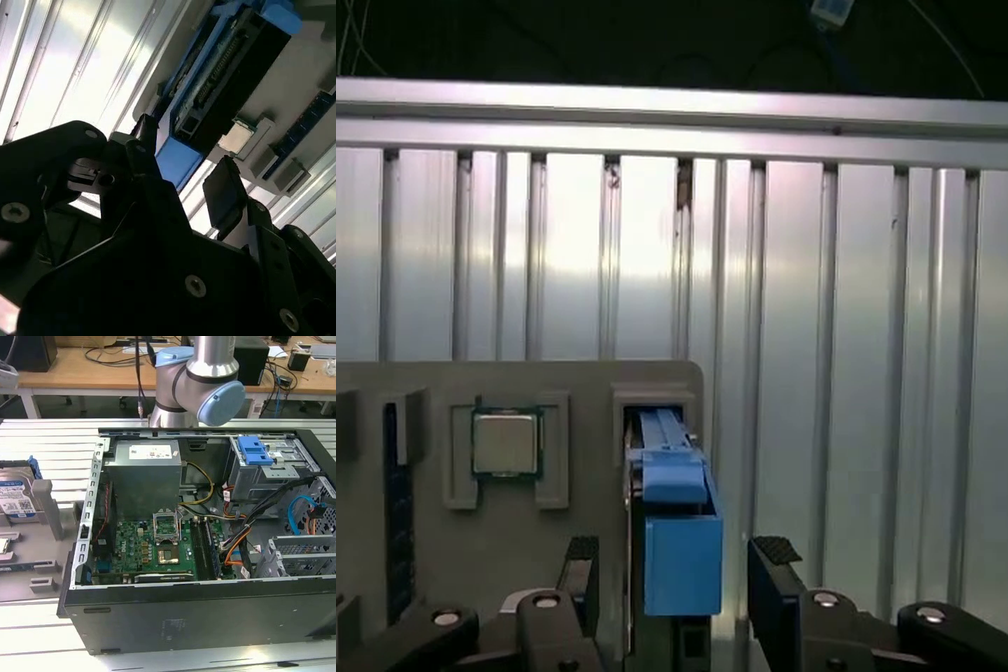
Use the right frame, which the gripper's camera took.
Please tell me the depth of the spot at column 856, row 78 as seen from the camera. Tell me briefly.
That's 1.162 meters.
how about the small square silver chip at column 504, row 443, is it farther than 0.4 meters from the camera
Write 1 for yes and 0 for no.
0
Compare the spot at column 425, row 26 with the spot at column 977, row 279: which one is closer to the camera? Tell me briefly.
The spot at column 977, row 279 is closer to the camera.
